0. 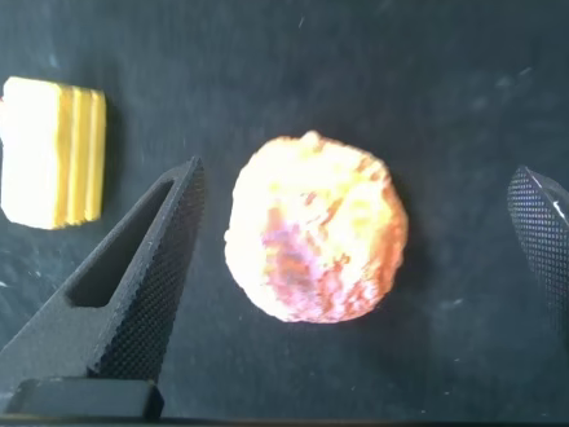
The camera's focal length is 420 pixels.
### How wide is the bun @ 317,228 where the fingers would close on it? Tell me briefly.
Looks like 69 millimeters.

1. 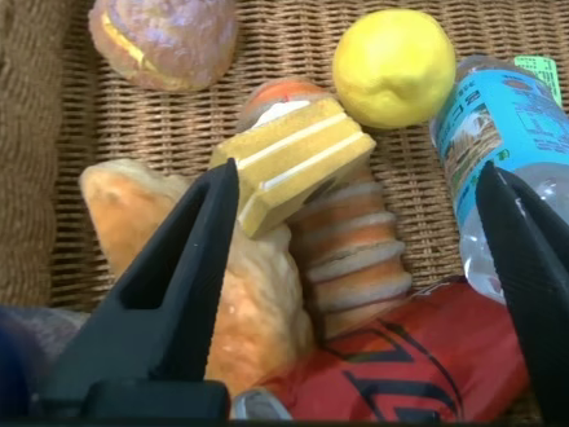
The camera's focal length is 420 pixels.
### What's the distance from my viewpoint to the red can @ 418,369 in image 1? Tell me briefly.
The camera is 142 millimeters from the red can @ 418,369 in image 1.

